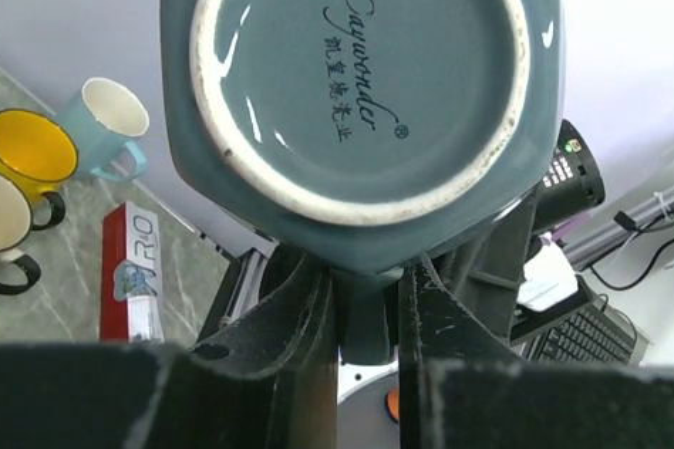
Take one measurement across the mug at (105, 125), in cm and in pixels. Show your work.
True size: about 11.9 cm
Opposite edges: (87, 81), (128, 180)
Size in the image = sqrt((128 - 87)^2 + (180 - 81)^2) = 107 px
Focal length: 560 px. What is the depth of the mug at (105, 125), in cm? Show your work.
Depth = focal length * true size / size in the image = 560 * 11.9 / 107 = 62.3 cm
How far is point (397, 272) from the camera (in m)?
0.111
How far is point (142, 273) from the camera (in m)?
0.626
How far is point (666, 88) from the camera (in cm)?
78.2
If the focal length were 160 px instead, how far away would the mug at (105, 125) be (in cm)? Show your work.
Depth = focal length * true size / size in the image = 160 * 11.9 / 107 = 17.8 cm
